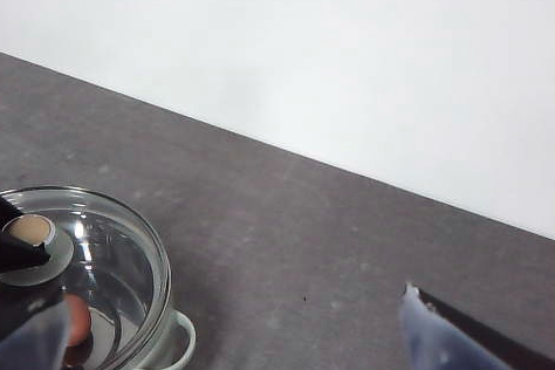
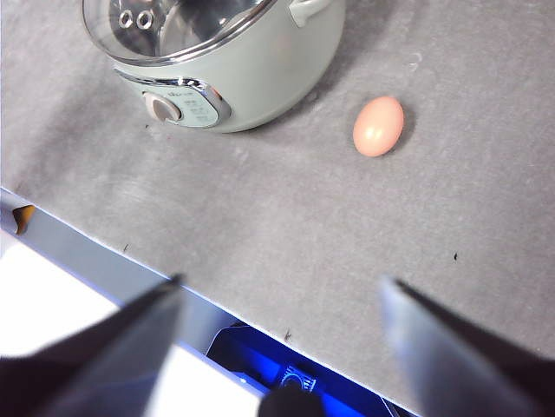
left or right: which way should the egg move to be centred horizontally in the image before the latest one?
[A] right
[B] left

A

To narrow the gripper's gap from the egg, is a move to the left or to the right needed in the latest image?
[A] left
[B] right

B

